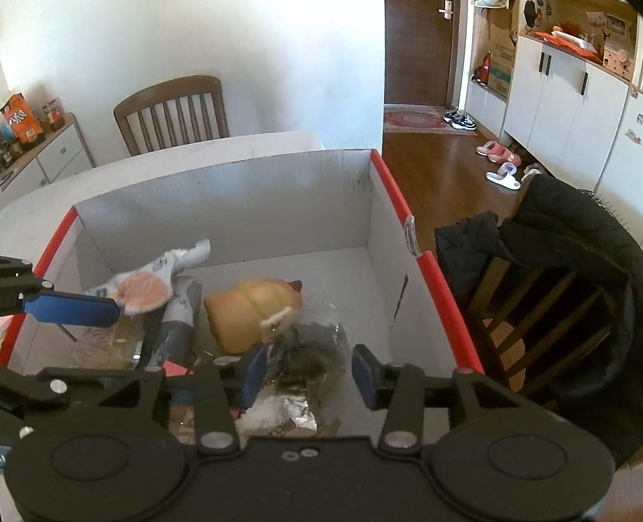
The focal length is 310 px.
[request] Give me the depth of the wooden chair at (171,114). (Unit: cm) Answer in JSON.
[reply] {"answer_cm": 102}
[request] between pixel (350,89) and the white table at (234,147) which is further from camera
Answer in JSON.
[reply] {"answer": "pixel (350,89)"}
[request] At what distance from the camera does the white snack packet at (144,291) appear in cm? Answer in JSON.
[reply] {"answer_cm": 18}
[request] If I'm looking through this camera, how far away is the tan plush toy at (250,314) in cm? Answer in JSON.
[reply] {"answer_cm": 21}
